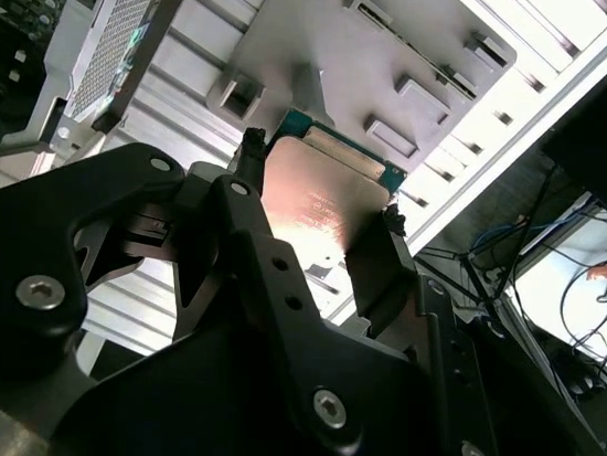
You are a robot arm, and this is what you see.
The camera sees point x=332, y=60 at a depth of 403 mm.
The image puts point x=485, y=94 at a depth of 423 mm.
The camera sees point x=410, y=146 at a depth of 443 mm.
